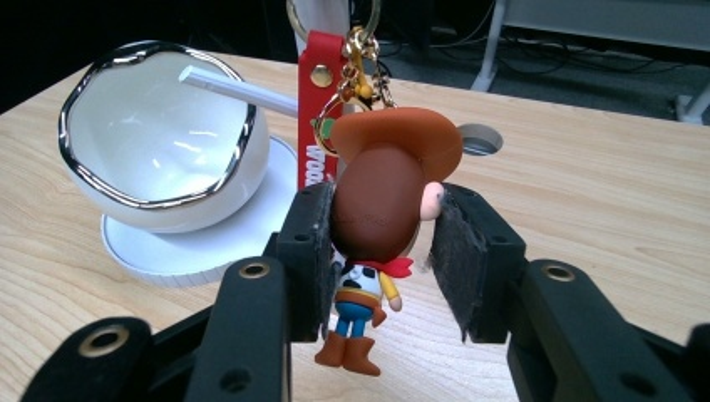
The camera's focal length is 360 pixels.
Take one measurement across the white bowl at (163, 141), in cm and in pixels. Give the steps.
Real size ≈ 13.1 cm
Edge pixels: (90, 68), (238, 206)
Size in the image = sqrt((238 - 90)^2 + (206 - 68)^2) = 202 px
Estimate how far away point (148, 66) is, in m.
0.242
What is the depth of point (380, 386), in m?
0.207
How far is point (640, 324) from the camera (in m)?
0.220
